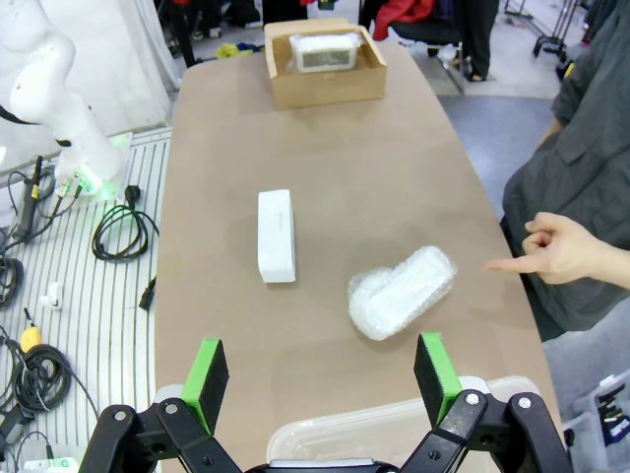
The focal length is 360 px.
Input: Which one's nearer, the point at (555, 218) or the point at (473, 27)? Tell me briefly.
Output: Closer: the point at (555, 218)
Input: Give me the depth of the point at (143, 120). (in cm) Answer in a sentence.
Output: It's roughly 189.5 centimeters from the lens.
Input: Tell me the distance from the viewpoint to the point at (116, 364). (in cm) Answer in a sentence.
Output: It's about 61.3 centimeters away.
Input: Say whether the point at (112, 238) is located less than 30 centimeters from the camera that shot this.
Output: no
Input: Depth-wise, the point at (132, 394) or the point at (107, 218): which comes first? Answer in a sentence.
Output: The point at (132, 394) is closer to the camera.
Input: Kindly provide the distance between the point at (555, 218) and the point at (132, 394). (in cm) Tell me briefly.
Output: Roughly 74.8 centimeters.
